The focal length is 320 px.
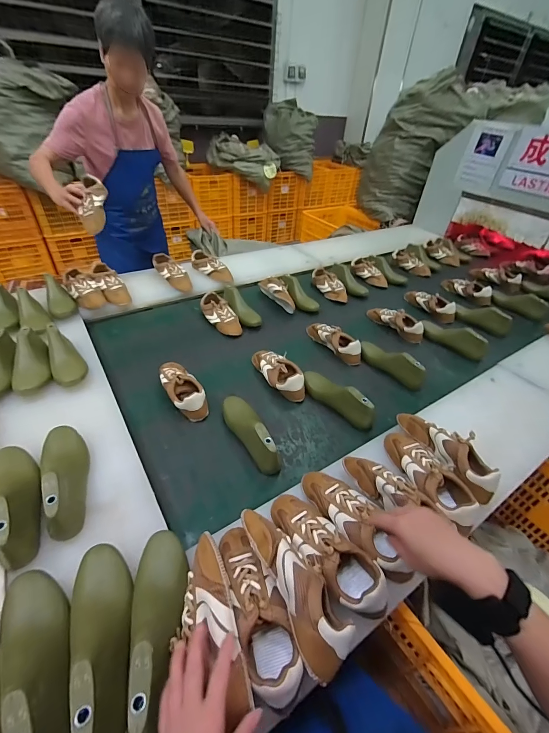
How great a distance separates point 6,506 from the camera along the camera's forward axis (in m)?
0.49

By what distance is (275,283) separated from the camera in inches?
48.34

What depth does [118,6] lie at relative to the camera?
1.02 metres

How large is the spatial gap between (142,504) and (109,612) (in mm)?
186

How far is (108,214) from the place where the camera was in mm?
1445

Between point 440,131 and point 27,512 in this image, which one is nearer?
point 27,512

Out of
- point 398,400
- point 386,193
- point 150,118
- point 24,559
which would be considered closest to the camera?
point 24,559

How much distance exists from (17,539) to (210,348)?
26.04 inches

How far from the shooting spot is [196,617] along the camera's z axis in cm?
42.2

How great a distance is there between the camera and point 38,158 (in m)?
1.19

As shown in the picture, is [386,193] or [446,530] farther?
[386,193]

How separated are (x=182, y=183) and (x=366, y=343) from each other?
1254mm

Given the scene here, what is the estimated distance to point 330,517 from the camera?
56.0 centimetres

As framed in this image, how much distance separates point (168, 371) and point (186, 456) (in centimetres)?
24.0

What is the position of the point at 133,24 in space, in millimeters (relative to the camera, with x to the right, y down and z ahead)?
(-452, -1094, 1037)

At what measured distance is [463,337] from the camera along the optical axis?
3.474ft

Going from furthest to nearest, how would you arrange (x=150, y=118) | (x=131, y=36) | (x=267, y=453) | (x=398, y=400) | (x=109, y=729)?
1. (x=150, y=118)
2. (x=131, y=36)
3. (x=398, y=400)
4. (x=267, y=453)
5. (x=109, y=729)

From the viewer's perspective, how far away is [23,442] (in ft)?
2.14

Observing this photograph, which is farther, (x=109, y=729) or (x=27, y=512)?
(x=27, y=512)

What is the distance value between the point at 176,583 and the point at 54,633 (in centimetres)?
15.5

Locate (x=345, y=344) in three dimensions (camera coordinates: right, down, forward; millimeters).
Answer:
(225, -68, 1021)

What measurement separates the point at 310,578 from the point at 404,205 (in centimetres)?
228.7

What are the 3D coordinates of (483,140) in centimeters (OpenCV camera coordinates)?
(106.7, -115.2, 165.9)
